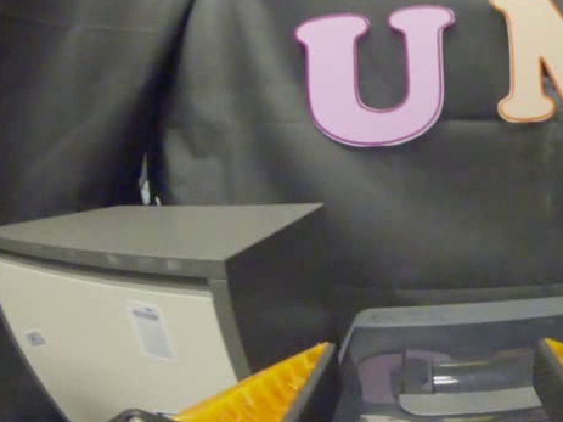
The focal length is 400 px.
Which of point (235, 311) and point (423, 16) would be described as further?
point (423, 16)

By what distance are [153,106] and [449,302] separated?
0.730 m

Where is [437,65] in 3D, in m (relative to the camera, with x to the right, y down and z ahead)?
(0.252, -0.292, 0.607)

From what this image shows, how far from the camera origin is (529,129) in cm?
57.6

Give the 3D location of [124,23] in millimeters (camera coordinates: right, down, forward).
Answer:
(-352, -390, 666)

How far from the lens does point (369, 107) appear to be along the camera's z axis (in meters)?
0.661

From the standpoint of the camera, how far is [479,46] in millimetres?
577

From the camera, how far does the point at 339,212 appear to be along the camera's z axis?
70.2 cm

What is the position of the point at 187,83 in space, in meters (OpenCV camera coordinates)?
(-0.206, -0.276, 0.752)

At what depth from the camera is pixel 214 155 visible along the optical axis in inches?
29.50

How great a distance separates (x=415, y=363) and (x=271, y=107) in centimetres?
53.7

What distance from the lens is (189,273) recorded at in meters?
0.297

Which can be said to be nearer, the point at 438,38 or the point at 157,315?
the point at 157,315

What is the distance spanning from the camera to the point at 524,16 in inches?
21.13

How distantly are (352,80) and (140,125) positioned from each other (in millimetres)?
432

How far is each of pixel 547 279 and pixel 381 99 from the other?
49.6 centimetres

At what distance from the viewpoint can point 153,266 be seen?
30.6 cm

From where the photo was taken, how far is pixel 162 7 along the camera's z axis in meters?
0.703

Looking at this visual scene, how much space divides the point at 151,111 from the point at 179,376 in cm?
61.8

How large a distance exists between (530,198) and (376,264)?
0.312 m
